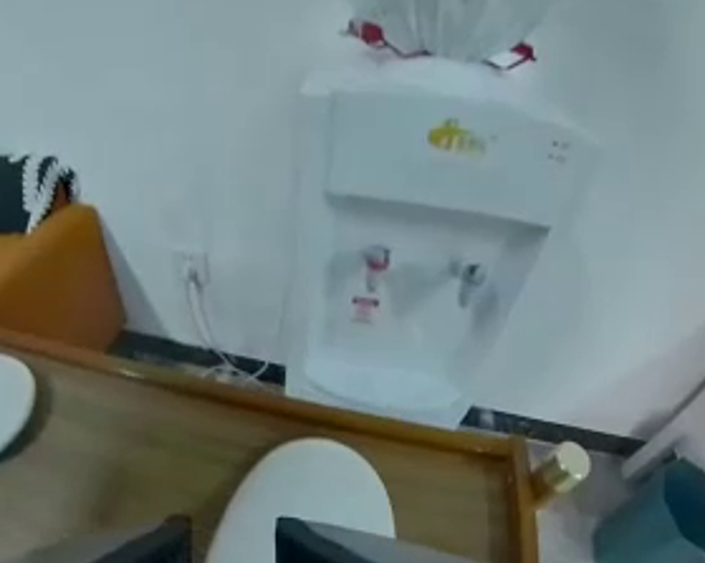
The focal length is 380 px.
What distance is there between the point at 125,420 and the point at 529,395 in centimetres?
93.8

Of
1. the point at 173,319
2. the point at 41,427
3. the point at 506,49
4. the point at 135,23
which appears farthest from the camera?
the point at 173,319

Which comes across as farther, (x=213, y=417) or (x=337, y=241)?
(x=337, y=241)

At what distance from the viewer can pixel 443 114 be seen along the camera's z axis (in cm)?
35.0

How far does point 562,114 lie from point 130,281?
96.2cm

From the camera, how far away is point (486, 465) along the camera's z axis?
0.258 meters

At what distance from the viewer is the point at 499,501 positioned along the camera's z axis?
240 mm

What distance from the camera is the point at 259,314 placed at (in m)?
0.916

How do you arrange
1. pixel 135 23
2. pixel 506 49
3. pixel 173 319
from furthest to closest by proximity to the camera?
1. pixel 173 319
2. pixel 135 23
3. pixel 506 49

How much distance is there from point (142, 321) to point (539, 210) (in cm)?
99.8

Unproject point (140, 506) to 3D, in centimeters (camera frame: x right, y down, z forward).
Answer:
(-12.9, 14.5, 19.1)

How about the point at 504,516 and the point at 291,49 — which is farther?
the point at 291,49

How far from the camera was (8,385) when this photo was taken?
0.213 m

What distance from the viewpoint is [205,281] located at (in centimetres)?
86.9

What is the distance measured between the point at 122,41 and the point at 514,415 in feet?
3.945

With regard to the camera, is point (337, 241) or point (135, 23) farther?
point (135, 23)

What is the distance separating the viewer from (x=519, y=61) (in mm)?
438

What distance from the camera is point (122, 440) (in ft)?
0.722

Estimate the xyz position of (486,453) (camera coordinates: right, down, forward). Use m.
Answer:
(0.099, 0.116, 0.260)

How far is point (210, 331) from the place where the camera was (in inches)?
38.22

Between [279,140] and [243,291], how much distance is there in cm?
37.3

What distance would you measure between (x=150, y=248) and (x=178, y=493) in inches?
29.95

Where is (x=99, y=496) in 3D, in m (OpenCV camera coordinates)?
(-0.159, 0.142, 0.188)
